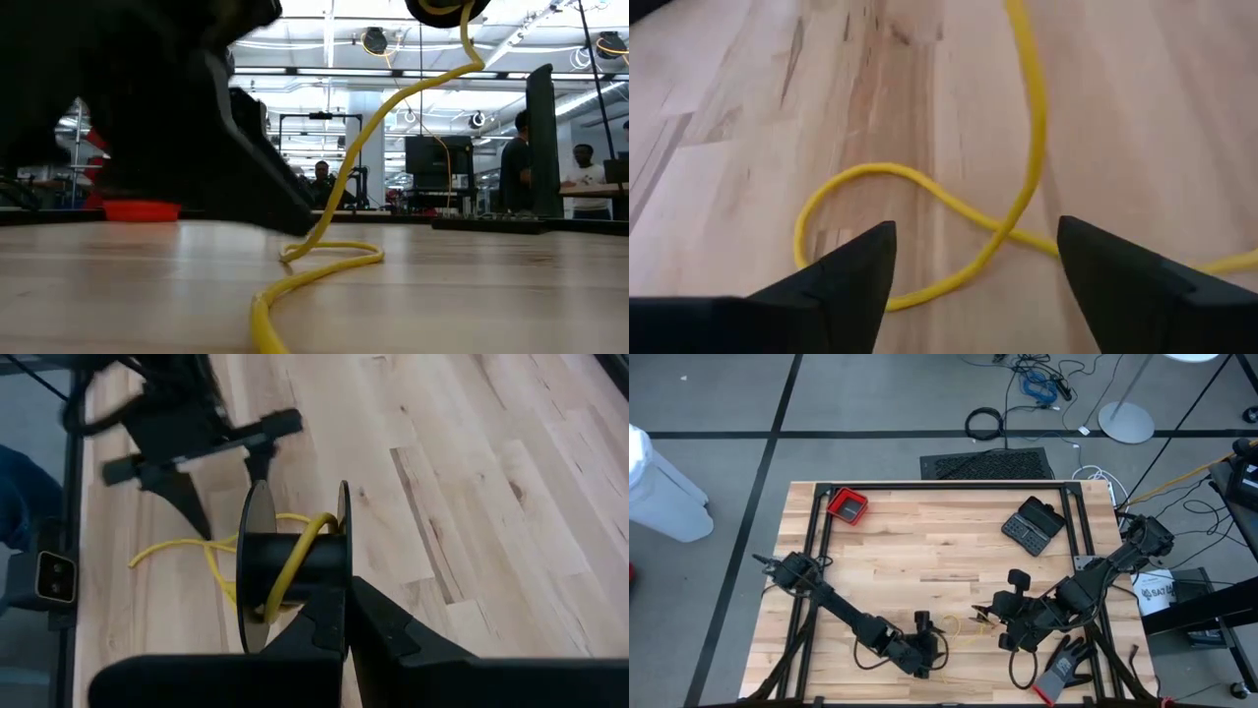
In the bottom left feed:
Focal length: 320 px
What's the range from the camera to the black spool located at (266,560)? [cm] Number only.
11.7
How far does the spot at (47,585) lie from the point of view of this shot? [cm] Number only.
27.8
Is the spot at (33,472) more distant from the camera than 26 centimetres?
yes
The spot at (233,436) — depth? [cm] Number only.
28.5
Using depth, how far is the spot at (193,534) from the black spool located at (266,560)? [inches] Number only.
10.1
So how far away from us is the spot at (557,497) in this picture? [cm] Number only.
38.2
